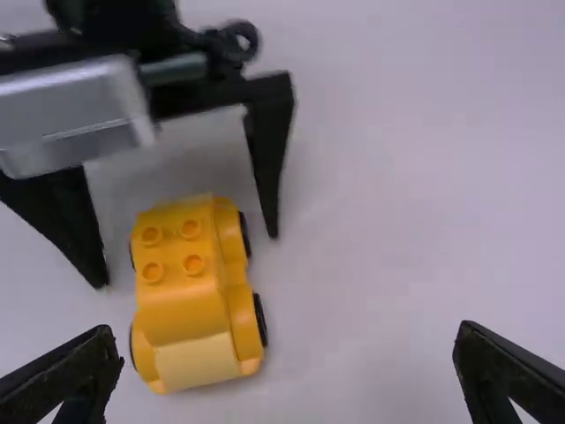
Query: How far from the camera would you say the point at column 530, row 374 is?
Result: Approx. 6.6 cm
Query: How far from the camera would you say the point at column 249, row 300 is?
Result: Approx. 15.9 cm
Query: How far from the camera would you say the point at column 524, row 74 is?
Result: Approx. 27.3 cm
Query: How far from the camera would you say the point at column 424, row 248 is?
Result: Approx. 20.3 cm
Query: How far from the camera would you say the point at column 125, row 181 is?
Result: Approx. 22.9 cm
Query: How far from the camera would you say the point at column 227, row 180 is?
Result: Approx. 22.8 cm
